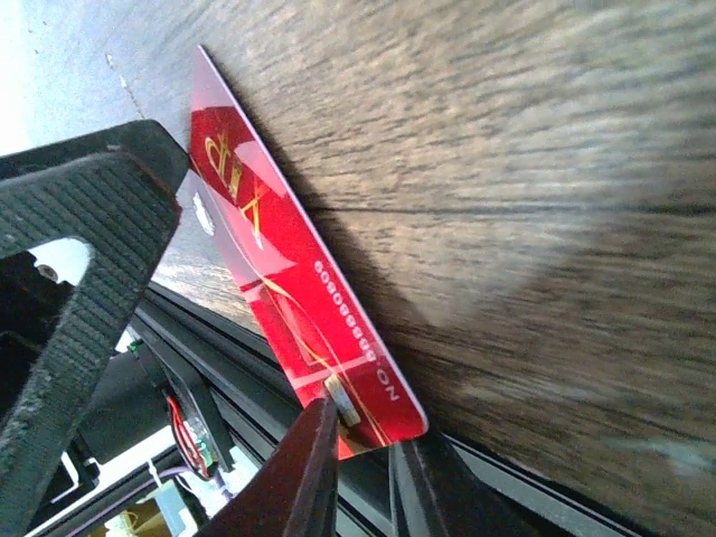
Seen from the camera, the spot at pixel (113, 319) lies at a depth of 8cm.
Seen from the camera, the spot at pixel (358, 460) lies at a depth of 13cm.
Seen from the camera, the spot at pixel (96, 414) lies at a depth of 28cm.
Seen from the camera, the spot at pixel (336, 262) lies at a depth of 8cm.
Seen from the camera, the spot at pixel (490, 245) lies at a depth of 5cm.
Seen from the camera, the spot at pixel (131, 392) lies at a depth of 29cm.
